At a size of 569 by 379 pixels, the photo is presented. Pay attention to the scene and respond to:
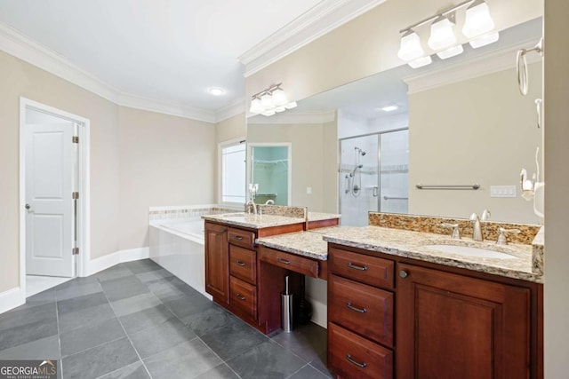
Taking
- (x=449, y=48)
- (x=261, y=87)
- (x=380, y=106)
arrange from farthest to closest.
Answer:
1. (x=261, y=87)
2. (x=380, y=106)
3. (x=449, y=48)

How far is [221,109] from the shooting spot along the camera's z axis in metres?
4.60

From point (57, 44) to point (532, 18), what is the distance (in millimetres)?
3755

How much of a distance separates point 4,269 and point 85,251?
3.15 ft

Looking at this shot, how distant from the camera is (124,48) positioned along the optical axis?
2.65 meters

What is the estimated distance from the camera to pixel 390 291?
126 cm

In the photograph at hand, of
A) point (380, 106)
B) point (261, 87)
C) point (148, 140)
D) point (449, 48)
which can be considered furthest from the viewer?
point (148, 140)

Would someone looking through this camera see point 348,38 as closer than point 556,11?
No

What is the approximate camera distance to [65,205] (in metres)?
3.28

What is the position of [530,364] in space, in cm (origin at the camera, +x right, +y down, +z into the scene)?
(87, 62, 93)

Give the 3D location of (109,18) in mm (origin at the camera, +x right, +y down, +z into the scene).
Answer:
(-1455, -1429, 2172)

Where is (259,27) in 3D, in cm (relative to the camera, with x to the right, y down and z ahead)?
(-23, -146, 235)

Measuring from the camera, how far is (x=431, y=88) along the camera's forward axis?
1.63m

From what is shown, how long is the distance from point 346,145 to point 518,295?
1445 millimetres

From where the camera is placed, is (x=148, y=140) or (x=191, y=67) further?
(x=148, y=140)

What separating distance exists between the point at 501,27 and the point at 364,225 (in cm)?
139

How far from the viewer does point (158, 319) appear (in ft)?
7.47

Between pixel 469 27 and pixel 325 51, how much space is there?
1079 millimetres

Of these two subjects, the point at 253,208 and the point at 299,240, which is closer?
the point at 299,240

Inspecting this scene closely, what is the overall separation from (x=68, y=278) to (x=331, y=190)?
135 inches

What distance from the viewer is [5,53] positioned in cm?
237

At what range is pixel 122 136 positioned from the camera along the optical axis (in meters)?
3.91

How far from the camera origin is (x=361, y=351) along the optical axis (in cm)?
138
